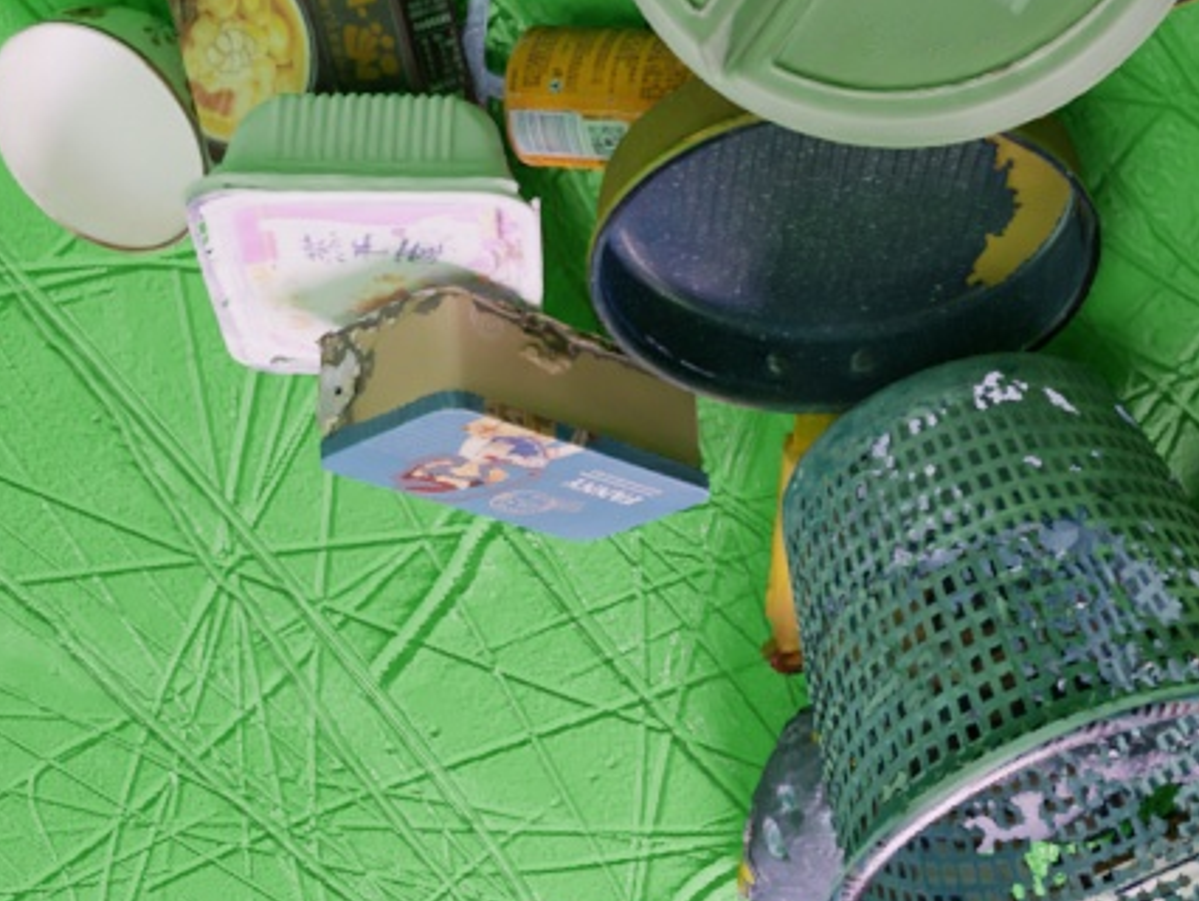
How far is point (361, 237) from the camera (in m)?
1.038
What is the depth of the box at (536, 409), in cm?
111.1
